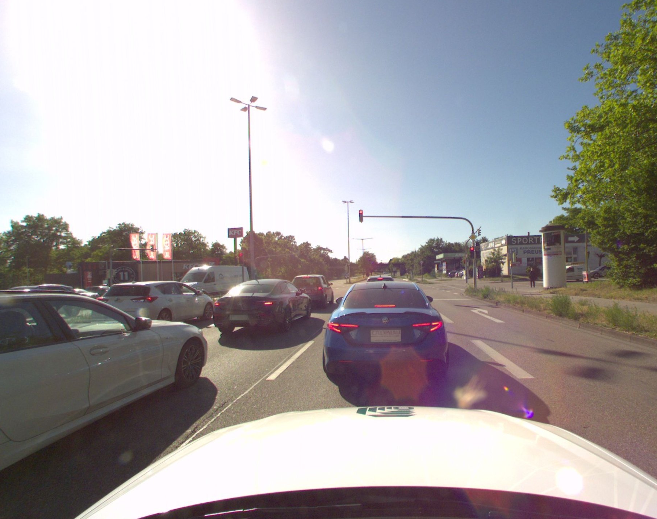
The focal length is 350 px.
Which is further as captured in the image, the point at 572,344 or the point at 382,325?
the point at 572,344

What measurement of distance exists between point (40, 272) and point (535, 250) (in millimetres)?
97130

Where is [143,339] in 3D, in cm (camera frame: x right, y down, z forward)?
(-205, 91, 434)

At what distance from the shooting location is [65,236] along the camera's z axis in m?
88.2

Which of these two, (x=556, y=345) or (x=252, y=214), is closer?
(x=556, y=345)

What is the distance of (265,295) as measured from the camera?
9.28 metres

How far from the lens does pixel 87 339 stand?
3.70m

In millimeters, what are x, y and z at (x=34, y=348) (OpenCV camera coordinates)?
(-2311, 718, 3196)

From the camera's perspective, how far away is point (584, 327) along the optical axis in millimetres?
8531

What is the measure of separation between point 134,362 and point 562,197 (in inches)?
1060

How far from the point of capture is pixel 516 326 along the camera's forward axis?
30.7ft

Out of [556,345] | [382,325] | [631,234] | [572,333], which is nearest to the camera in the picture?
[382,325]

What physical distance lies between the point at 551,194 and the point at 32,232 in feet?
327

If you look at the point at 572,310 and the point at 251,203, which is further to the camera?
the point at 251,203

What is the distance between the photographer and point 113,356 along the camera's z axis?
387 cm

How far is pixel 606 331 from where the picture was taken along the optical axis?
7.64 m

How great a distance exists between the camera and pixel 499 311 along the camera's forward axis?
13278mm

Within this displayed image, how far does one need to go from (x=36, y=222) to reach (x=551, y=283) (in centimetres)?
10333

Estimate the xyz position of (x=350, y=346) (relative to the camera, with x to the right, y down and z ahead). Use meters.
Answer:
(0.32, 1.13, 4.57)

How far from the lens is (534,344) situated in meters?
6.85

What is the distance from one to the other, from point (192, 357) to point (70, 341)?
6.64 feet

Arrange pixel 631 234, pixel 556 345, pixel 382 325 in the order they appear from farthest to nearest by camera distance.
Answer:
pixel 631 234 → pixel 556 345 → pixel 382 325

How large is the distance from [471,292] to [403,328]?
65.1 feet
